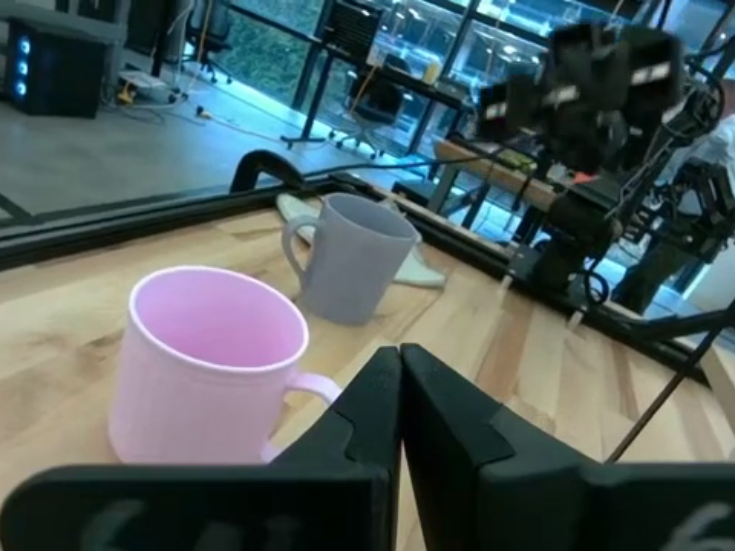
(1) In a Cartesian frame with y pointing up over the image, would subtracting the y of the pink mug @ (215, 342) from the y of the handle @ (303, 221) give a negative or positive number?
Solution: Positive.
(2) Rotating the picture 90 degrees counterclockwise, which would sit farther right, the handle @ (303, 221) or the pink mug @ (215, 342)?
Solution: The pink mug.
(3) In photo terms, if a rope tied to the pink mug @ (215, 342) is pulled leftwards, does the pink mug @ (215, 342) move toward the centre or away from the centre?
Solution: Away from the centre.
